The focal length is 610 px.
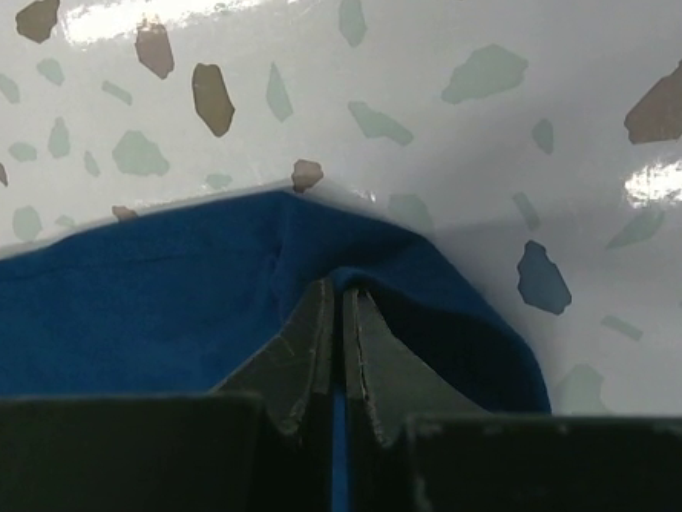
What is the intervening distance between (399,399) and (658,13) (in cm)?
10.4

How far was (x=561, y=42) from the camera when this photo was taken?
0.134m

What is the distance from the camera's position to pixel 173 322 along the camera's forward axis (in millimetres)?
207

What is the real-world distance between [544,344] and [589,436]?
0.142 m

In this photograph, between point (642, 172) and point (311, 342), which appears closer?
point (311, 342)

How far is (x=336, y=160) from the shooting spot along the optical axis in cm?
16.4

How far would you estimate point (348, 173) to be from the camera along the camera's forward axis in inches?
6.47

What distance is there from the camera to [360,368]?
0.300ft

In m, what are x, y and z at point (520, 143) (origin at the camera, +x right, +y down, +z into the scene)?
(0.044, -0.028, 0.146)

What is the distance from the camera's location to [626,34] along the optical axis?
129 millimetres

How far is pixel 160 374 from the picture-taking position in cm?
22.2

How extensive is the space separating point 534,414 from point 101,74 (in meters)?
0.176

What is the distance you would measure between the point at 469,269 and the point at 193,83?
0.093 metres

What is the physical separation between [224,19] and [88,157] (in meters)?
0.068

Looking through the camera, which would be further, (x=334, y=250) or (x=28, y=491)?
(x=334, y=250)

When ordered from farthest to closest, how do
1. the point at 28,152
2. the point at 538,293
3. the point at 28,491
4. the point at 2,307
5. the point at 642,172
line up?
the point at 2,307, the point at 28,152, the point at 538,293, the point at 642,172, the point at 28,491

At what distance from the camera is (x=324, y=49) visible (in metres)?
0.152

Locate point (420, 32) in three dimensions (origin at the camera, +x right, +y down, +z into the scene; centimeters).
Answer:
(1.9, -5.4, 14.2)

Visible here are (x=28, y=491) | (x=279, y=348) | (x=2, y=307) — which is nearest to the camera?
(x=28, y=491)

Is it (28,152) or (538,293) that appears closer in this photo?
(538,293)

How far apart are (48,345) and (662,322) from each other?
21.0 cm

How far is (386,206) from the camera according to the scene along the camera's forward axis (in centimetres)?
16.5

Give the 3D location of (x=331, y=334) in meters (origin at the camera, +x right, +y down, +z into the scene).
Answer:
(-0.002, 0.014, 0.110)
